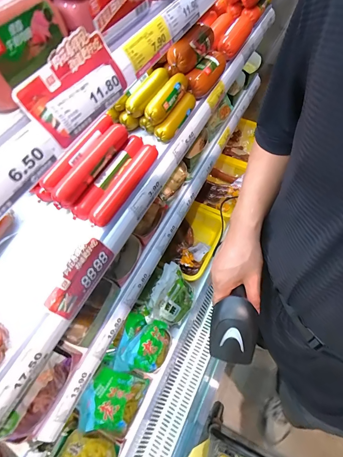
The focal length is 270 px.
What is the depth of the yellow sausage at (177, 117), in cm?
57.5
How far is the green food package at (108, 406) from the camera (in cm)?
74.7
